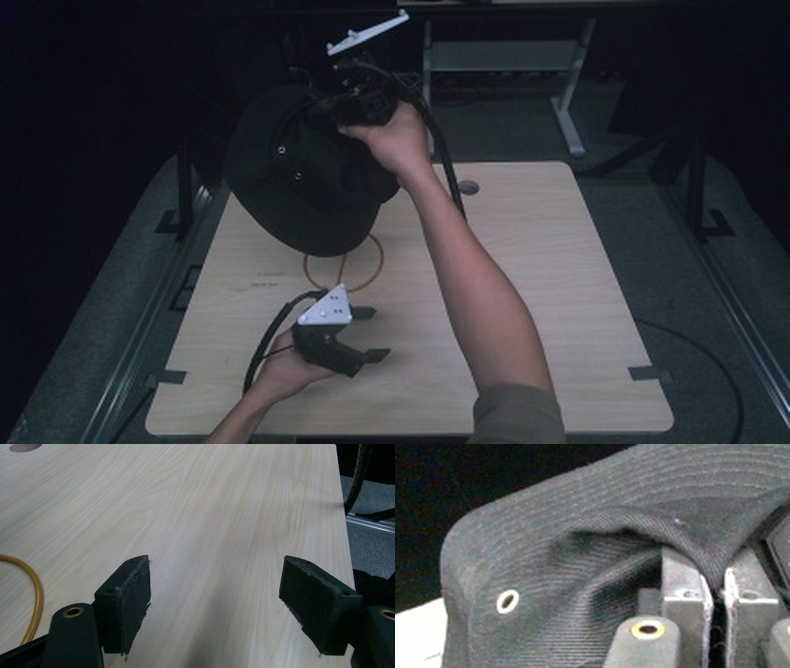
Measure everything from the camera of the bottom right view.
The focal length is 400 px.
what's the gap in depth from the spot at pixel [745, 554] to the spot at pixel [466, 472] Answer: 921 millimeters
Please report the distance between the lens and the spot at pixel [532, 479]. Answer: 1076 millimeters
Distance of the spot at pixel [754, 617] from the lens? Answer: 76 millimeters
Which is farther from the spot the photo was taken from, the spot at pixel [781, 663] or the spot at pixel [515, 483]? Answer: The spot at pixel [515, 483]
